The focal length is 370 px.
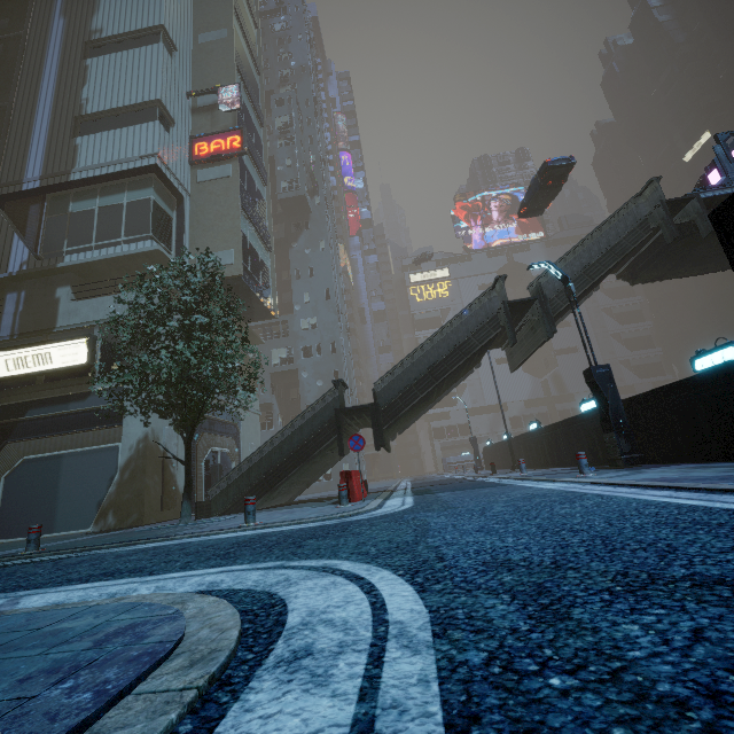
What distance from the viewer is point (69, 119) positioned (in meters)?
20.4

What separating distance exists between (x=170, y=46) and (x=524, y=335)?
2755 cm

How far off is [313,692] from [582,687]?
0.84m

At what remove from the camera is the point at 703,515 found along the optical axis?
3107 millimetres

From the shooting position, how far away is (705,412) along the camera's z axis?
8.35 m

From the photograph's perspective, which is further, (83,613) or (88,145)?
(88,145)

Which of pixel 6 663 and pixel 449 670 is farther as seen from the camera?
pixel 6 663

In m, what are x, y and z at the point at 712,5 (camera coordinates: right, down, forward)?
(55.85, -58.45, 59.28)

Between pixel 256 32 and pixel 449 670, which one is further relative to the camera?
pixel 256 32

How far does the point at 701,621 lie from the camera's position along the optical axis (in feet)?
4.47

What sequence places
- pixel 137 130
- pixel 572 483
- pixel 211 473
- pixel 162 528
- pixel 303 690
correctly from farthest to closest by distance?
pixel 137 130, pixel 211 473, pixel 162 528, pixel 572 483, pixel 303 690

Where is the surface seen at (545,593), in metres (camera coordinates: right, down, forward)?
(0.89, 1.13, 1.84)

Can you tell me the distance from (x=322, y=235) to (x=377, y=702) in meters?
42.8

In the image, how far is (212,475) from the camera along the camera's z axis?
18.3 metres

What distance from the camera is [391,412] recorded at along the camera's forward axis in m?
13.5

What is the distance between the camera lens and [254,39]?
32.7 m

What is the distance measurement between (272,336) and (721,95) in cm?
8714

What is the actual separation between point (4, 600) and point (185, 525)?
22.9ft

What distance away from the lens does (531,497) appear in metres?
6.23

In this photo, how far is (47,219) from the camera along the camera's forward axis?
19.4 m

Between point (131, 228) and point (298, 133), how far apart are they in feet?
98.2

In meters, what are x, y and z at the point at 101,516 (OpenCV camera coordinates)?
(-10.29, 5.80, 14.22)

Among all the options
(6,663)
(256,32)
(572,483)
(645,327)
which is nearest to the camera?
(6,663)
